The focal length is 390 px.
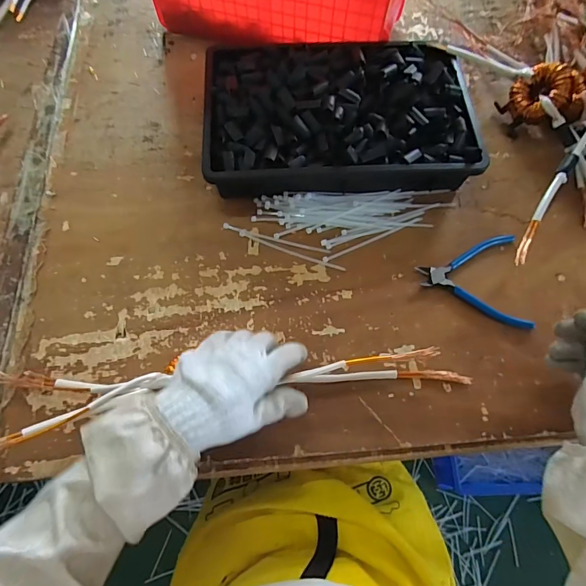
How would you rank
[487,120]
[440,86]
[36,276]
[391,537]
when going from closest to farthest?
[391,537]
[36,276]
[440,86]
[487,120]

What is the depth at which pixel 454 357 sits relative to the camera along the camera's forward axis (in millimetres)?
462

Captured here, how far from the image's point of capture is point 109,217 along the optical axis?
1.719ft

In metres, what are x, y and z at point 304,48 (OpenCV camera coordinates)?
(0.017, -0.354, 0.557)

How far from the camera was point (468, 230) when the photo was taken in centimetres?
53.3

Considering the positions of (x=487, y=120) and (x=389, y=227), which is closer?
(x=389, y=227)

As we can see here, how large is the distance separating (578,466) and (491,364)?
0.128 meters

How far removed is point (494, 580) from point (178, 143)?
49.91 inches

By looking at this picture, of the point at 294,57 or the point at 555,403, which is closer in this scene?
the point at 555,403

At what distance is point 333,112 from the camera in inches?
20.08

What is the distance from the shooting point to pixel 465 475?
1066 millimetres

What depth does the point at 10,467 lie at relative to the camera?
1.322 feet

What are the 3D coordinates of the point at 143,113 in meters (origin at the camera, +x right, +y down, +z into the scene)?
(-0.233, -0.279, 0.599)

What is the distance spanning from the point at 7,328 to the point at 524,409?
24.05 inches

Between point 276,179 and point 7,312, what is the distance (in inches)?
14.53

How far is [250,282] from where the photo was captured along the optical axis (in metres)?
0.493

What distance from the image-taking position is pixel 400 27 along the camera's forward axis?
691 mm

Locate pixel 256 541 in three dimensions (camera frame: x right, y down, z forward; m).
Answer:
(-0.044, 0.299, 0.464)

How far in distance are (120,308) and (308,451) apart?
0.282 m

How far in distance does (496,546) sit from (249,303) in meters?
1.047

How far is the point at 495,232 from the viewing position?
1.745ft

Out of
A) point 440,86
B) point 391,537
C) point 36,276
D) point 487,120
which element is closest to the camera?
point 391,537

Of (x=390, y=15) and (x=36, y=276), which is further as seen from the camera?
(x=390, y=15)
